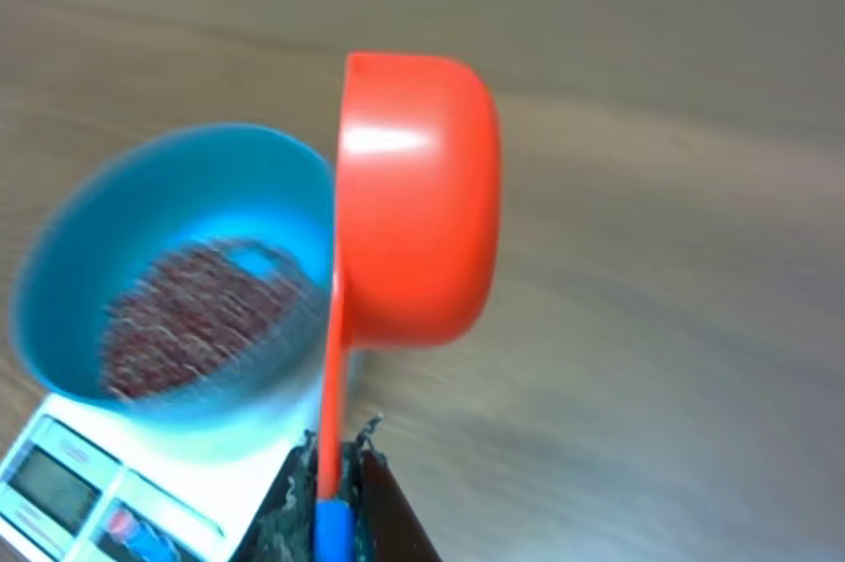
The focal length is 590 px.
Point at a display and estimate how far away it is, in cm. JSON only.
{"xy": [47, 483], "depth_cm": 31.7}
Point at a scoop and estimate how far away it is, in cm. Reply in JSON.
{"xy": [417, 177], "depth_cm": 9.4}
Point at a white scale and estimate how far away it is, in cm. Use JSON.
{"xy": [123, 494], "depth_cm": 30.1}
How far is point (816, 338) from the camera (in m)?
0.290
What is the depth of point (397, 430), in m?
0.311
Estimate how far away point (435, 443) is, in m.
0.301
